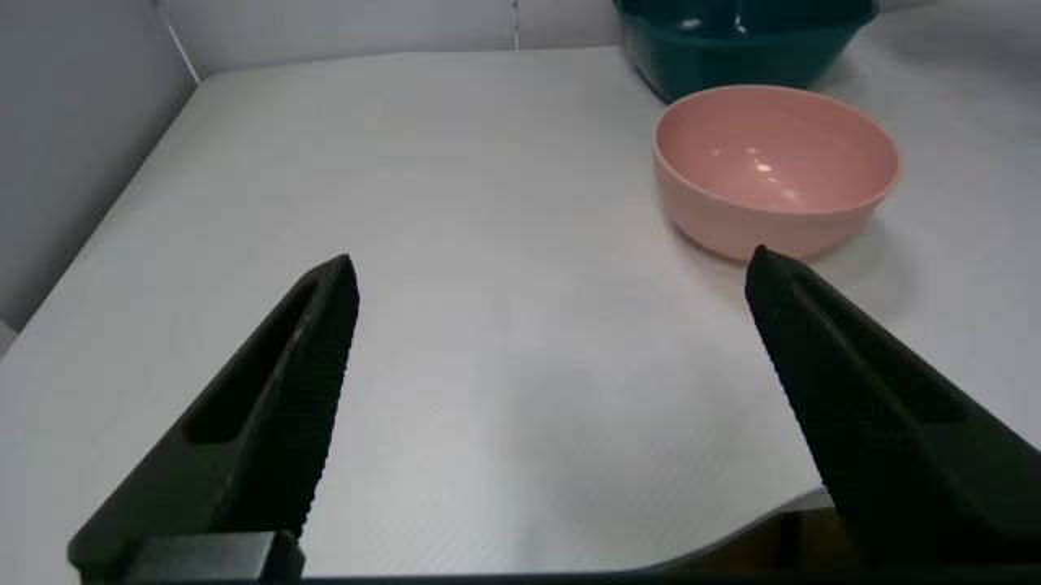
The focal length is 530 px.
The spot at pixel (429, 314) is 0 mm above the work surface.
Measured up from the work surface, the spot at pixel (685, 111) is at 64 mm.
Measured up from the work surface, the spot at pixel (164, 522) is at 202 mm.
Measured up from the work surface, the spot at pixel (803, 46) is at 74 mm.
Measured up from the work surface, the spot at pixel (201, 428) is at 199 mm.
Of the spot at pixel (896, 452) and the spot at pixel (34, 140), the spot at pixel (896, 452) is higher.
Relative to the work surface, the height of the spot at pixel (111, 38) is 86 mm.
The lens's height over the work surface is 264 mm.
